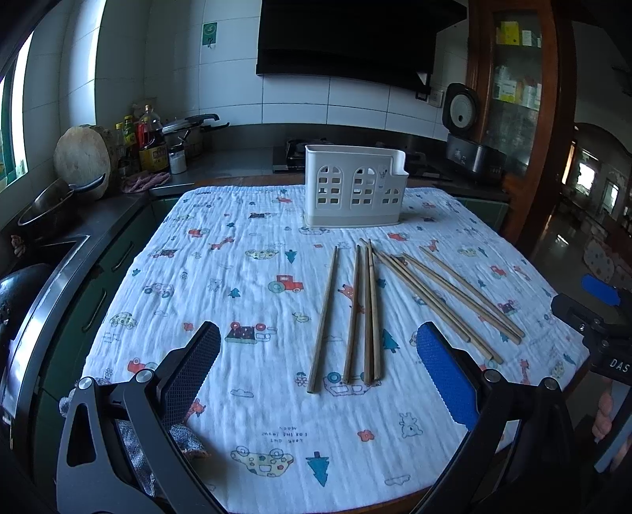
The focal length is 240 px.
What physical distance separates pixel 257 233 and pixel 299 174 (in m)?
0.388

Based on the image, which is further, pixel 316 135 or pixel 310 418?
pixel 316 135

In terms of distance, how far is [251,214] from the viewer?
0.486 meters

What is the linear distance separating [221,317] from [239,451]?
0.159 meters

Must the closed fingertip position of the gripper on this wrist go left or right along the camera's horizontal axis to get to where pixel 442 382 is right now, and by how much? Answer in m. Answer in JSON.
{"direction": "right", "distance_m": 0.050}

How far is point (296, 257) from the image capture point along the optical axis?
371mm

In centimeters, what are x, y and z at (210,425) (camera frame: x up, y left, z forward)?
(-15.1, 9.6, 16.2)

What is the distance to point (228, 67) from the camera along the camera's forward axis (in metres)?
0.864

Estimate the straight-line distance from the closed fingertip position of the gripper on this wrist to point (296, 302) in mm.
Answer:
169

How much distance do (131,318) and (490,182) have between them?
1396 mm

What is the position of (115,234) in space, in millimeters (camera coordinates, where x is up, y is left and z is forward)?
(56, 540, 478)

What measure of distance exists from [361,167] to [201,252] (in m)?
0.303

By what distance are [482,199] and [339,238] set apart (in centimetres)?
86.4

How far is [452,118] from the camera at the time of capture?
1010mm

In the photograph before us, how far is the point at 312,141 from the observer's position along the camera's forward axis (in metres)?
1.013

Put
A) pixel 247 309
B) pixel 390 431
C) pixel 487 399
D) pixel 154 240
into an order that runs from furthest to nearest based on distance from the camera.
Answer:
pixel 154 240 > pixel 247 309 > pixel 390 431 > pixel 487 399

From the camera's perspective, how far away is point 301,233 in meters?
0.435

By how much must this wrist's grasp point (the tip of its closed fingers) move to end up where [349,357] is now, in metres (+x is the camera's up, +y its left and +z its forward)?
(-0.069, -0.032, 0.102)

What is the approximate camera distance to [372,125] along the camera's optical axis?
3.846ft

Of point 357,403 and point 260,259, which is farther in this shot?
point 260,259

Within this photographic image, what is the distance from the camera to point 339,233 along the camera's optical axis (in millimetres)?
442

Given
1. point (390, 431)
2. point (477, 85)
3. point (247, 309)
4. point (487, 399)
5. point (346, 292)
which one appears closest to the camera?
point (487, 399)

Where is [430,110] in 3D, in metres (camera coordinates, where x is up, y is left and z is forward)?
(0.853, -0.658, 1.136)

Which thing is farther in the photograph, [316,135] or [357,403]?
[316,135]

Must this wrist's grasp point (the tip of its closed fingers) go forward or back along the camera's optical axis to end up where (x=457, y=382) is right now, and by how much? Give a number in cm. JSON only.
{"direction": "back", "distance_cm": 6.2}

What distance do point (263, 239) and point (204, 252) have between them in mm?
106

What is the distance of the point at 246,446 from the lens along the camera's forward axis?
15.2 cm
